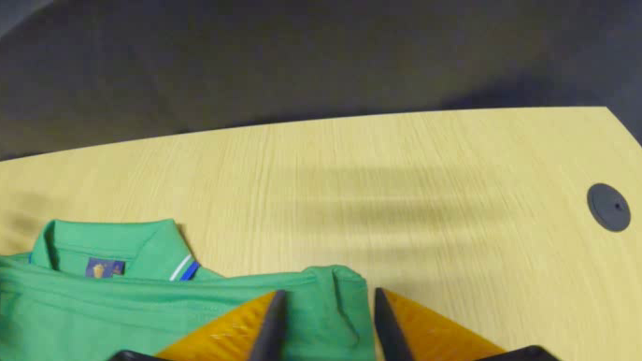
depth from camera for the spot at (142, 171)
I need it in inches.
I'd estimate 9.3 inches.

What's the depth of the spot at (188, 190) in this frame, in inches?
The depth is 8.7 inches.

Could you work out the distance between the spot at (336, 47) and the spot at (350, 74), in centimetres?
Best guess: 3.1 centimetres.

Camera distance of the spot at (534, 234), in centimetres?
That's 16.6 centimetres.

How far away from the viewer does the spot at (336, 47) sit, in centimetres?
Estimated at 20.5 centimetres.

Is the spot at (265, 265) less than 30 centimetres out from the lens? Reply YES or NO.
YES.

